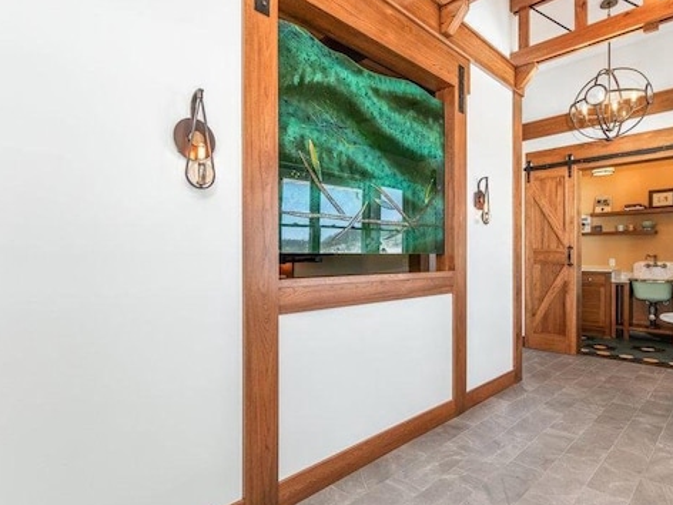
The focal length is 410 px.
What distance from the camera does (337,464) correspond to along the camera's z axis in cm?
219

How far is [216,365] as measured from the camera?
1772mm

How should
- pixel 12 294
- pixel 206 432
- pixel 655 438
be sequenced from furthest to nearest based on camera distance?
pixel 655 438 > pixel 206 432 > pixel 12 294

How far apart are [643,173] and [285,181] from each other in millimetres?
6441

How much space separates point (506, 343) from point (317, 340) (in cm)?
227

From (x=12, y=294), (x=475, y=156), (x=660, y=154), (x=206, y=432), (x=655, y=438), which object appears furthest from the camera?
(x=660, y=154)

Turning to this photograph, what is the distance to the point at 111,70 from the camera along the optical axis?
1541mm

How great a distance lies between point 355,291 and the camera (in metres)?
2.32

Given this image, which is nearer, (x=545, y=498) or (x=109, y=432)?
(x=109, y=432)

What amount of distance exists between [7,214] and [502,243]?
3357 mm

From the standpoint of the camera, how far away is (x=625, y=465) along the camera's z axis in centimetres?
216

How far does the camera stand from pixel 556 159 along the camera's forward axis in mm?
4840

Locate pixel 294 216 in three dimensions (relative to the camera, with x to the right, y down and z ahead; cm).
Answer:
(-21, -19, 213)

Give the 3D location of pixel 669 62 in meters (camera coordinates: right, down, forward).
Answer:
(3.67, -2.10, 4.14)

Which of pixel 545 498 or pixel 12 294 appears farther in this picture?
pixel 545 498

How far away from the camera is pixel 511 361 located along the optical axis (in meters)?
3.67

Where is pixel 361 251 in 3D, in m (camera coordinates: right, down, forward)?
(0.16, 0.00, 2.51)

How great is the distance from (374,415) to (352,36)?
2.24 m

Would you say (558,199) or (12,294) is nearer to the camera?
(12,294)

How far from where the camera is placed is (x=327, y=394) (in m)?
2.17

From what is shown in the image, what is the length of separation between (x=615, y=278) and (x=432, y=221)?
4.38 m

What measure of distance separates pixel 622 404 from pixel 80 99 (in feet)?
13.0

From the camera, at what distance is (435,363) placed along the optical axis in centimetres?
284
